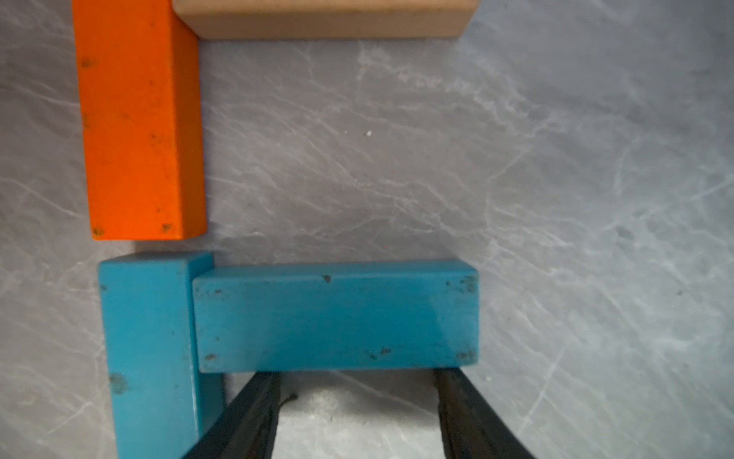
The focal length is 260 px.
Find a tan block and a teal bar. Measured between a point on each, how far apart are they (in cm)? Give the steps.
Tan block: at (322, 17), depth ~ 7.7 cm
Teal bar: at (336, 314), depth ~ 8.1 cm
Gap across the image ~ 8.4 cm
Depth gap = 8.1 - 7.7 = 0.4 cm
Total distance = sqrt(gap across the image**2 + depth gap**2) = sqrt(8.4**2 + 0.4**2) = 8.4 cm
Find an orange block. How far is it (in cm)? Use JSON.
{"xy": [138, 120], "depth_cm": 7.7}
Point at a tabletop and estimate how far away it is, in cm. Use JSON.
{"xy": [557, 178], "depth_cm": 9.1}
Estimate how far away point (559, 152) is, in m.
0.09
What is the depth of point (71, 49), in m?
0.09
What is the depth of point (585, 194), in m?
0.09
